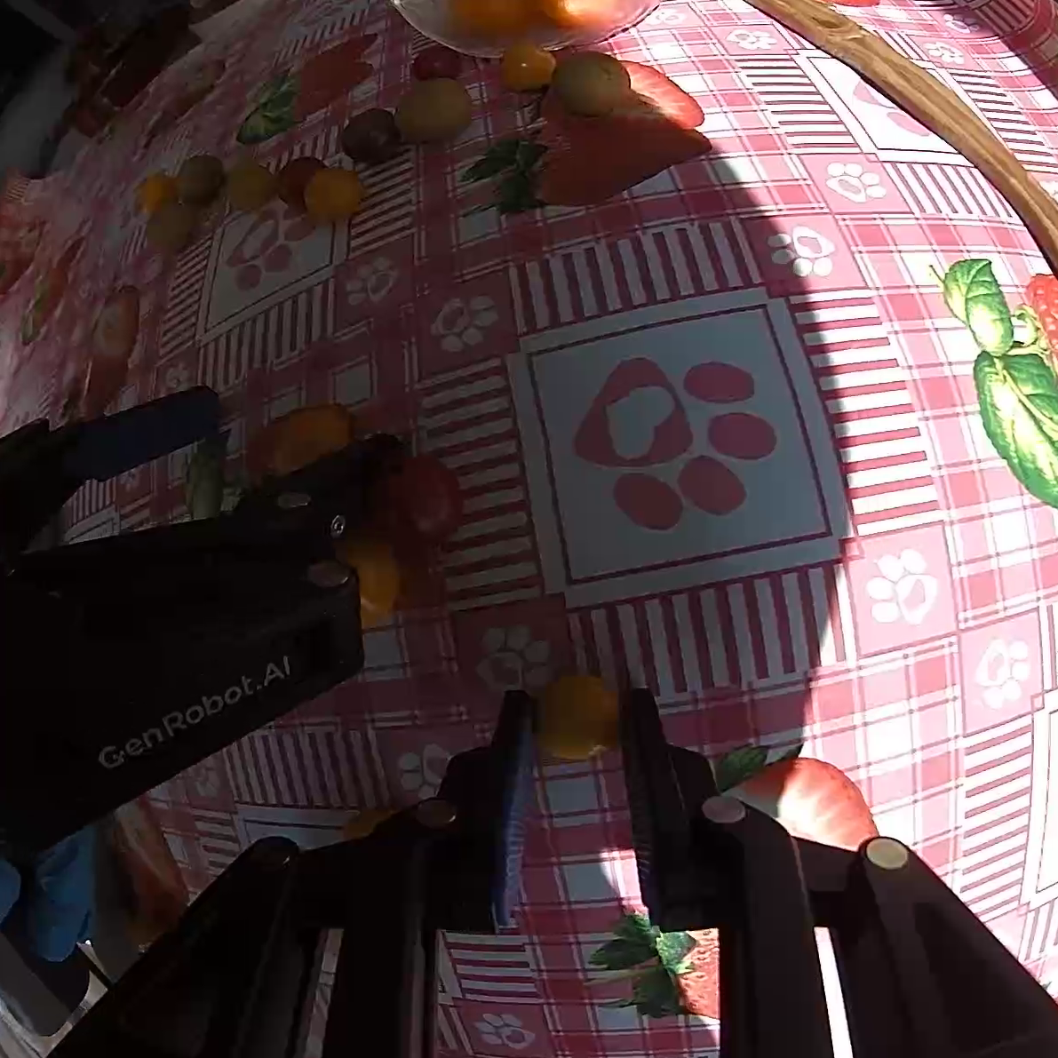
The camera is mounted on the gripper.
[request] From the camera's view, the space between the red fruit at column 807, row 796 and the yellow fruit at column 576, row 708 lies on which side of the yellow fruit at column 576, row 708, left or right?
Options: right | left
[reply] right
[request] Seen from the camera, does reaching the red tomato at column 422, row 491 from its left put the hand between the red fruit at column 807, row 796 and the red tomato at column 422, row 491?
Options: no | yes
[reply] no
